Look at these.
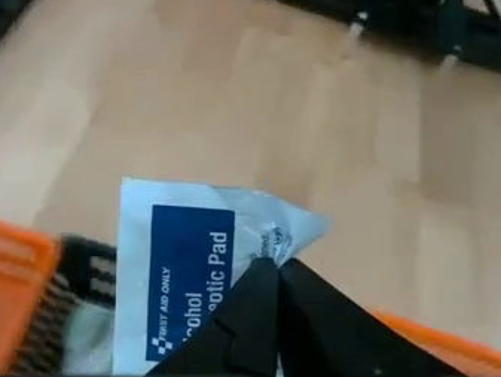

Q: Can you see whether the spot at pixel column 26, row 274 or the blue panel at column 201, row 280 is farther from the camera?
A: The spot at pixel column 26, row 274
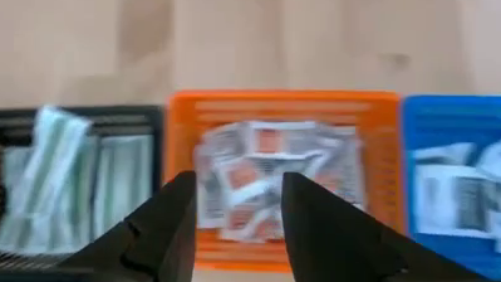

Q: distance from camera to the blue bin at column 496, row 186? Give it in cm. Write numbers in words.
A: Thirty-one centimetres
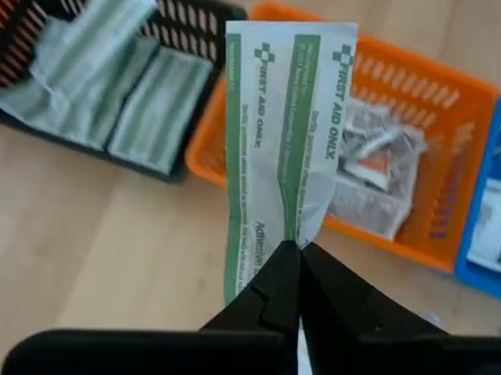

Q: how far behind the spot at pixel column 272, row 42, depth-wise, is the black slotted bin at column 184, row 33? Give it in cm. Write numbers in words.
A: Fifteen centimetres
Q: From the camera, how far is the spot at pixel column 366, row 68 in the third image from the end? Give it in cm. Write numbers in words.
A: Forty-nine centimetres
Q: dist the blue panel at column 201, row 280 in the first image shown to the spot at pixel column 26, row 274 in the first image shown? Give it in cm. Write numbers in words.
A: Twenty-one centimetres
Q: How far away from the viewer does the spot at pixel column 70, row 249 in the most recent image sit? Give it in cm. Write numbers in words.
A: Twenty-two centimetres
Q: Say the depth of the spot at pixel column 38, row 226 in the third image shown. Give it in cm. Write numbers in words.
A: Twenty-three centimetres
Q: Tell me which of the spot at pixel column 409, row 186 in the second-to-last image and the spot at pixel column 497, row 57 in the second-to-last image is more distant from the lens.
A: The spot at pixel column 497, row 57 in the second-to-last image
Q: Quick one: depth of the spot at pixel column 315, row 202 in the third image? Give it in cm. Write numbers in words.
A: Ten centimetres
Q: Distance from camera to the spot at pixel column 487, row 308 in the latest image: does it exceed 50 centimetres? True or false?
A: False
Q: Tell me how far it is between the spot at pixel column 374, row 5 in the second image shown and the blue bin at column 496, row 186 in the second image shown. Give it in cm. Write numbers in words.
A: Sixteen centimetres
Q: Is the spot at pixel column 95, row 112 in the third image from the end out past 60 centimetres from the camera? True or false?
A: False
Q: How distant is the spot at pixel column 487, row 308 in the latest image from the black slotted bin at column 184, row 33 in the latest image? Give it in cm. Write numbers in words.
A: Twenty-seven centimetres
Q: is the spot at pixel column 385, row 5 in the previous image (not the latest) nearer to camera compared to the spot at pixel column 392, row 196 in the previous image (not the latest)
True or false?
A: False
